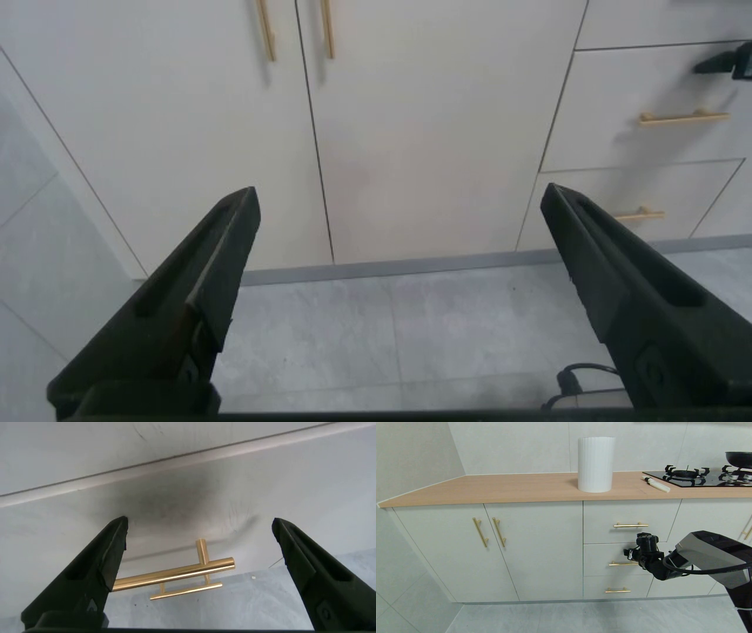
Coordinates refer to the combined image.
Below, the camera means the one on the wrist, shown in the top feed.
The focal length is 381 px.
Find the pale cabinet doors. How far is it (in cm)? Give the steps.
Location: (435, 129)
Opposite edges: (316, 131), (548, 131)
Size in the image = 548 − 316 = 232 px
True size ≈ 38.9 cm
Depth = focal length × true size ÷ size in the image = 381 × 38.9 ÷ 232 = 63.9 cm
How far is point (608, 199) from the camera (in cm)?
76.7
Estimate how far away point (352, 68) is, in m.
0.544
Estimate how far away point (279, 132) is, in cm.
60.1
